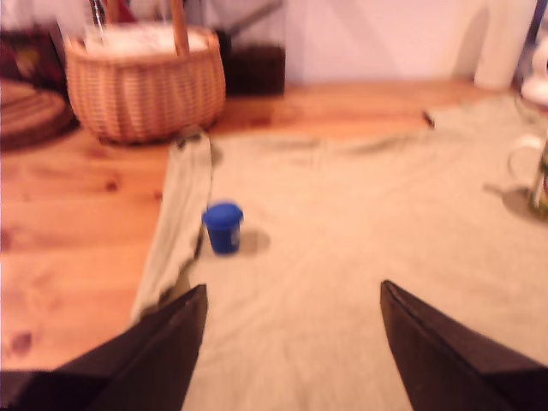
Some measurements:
nearest to cam (point <108, 388>|point <74, 251>) ... point <108, 388>
point <101, 169> depth from viewpoint ... 483 mm
point <282, 36> vs point <479, 181> depth delta ... 288 mm
point <297, 181> distance to camera ... 458 mm
depth to point <134, 18> ... 618 mm
